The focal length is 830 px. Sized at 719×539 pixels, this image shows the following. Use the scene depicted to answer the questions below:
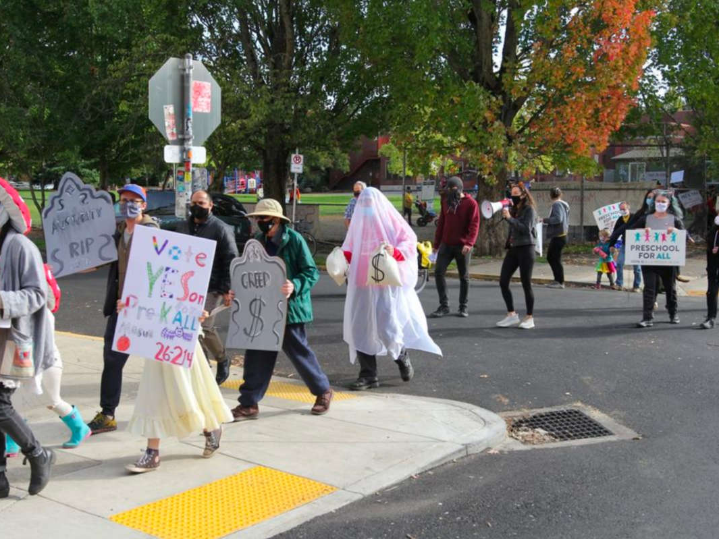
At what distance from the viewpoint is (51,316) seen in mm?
5226

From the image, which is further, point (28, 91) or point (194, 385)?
point (28, 91)

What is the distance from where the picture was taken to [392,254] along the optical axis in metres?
7.58

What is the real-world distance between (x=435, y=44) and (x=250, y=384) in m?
12.6

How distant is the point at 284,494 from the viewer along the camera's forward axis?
198 inches

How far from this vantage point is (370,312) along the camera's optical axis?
7.65 metres

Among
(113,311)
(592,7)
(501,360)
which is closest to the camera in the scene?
(113,311)

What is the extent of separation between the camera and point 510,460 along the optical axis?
229 inches

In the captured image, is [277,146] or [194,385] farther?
[277,146]

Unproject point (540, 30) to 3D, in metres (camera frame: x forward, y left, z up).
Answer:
(17.58, -3.81, 5.05)

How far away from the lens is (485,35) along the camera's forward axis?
19201 millimetres

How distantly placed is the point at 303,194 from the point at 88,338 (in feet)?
196

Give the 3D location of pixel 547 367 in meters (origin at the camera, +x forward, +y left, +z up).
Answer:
(8.63, -1.95, -1.02)

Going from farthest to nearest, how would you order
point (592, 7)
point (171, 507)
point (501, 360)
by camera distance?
point (592, 7)
point (501, 360)
point (171, 507)

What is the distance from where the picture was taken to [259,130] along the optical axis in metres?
21.4

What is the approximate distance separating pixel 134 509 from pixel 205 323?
2756 mm

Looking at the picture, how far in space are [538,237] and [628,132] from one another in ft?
47.1

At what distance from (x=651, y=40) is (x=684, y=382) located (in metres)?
12.5

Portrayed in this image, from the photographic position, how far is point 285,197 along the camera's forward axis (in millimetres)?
24412

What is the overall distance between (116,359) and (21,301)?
158 centimetres

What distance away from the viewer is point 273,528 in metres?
4.55

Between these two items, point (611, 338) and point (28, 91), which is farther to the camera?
point (28, 91)

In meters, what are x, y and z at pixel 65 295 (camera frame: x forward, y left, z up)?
(14.34, 5.06, -0.44)
